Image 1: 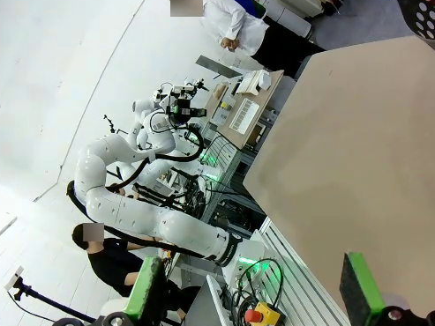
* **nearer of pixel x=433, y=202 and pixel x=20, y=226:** pixel x=433, y=202
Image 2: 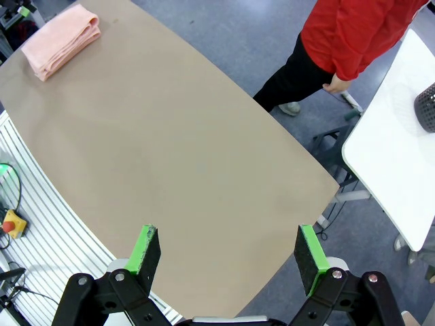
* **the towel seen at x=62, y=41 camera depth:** 615 mm
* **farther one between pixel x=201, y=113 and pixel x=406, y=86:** pixel x=406, y=86
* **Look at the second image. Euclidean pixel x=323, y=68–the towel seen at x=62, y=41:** 925 mm
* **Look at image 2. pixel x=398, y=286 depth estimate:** 1648 mm
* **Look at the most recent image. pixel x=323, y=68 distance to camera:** 812 mm
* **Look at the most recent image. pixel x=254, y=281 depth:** 634 mm
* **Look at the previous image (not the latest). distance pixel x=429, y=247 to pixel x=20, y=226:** 3720 mm
